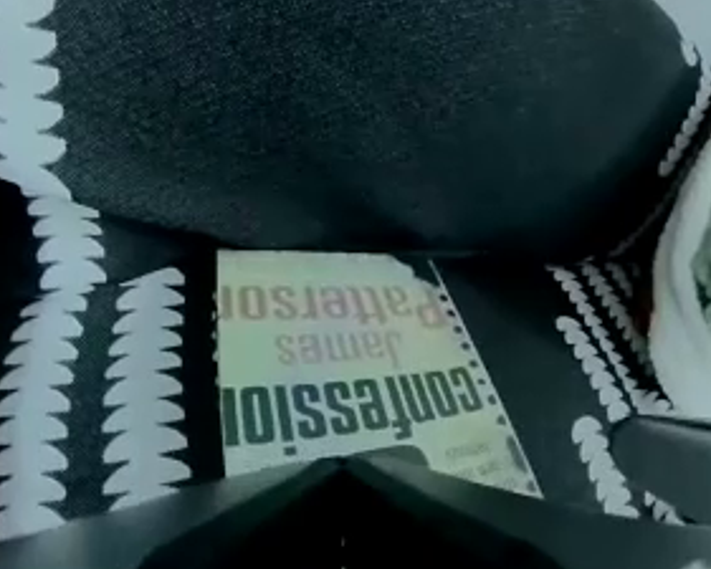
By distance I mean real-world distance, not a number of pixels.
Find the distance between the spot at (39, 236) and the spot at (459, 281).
About 32.9 centimetres.

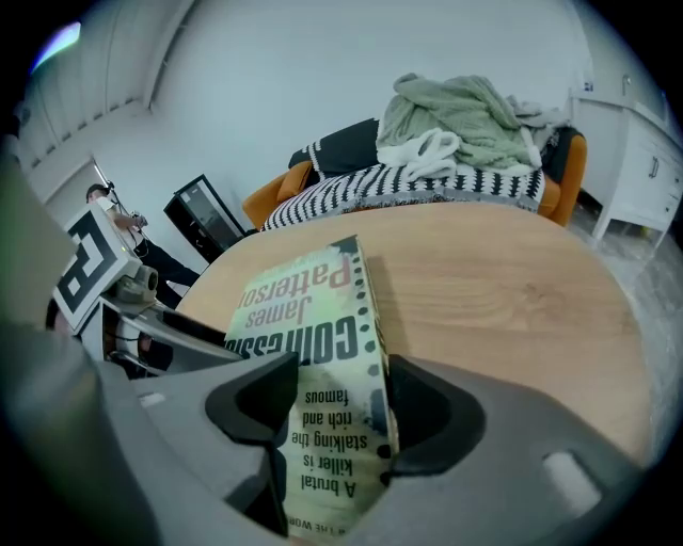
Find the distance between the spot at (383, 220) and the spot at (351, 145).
About 99.1 centimetres.

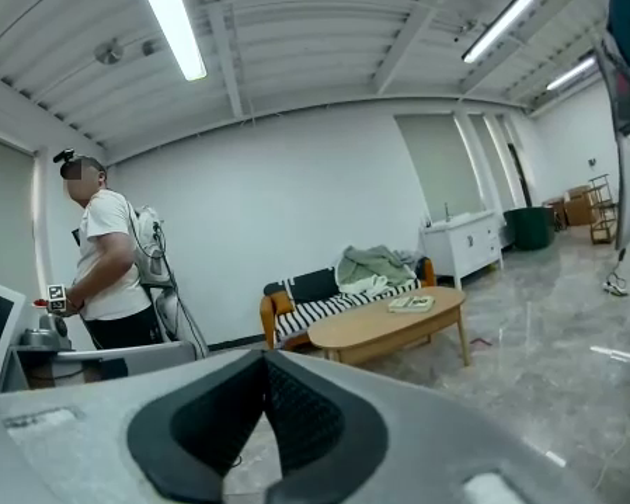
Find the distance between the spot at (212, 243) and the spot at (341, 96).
About 247.6 centimetres.

